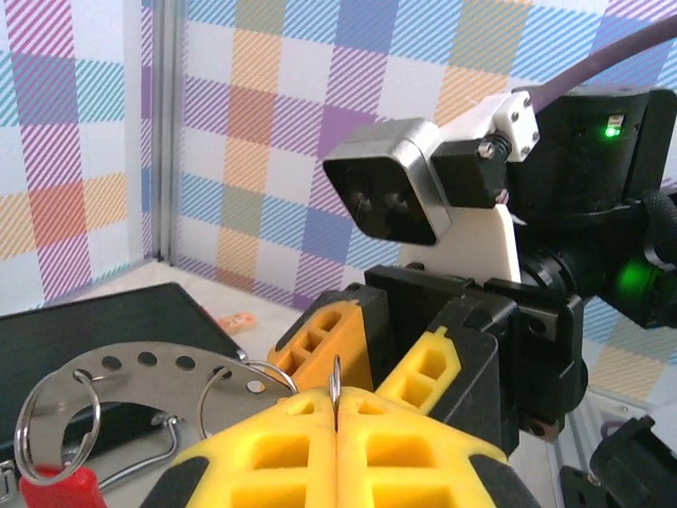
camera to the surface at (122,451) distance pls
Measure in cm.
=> I'd say 41.8cm.
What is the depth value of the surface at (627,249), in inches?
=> Roughly 8.4in.
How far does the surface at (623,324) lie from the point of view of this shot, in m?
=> Around 0.632m.
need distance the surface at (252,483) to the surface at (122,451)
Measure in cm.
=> It's about 44.5cm.
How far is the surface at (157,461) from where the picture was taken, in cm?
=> Close to 40.9cm.
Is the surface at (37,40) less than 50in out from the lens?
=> Yes
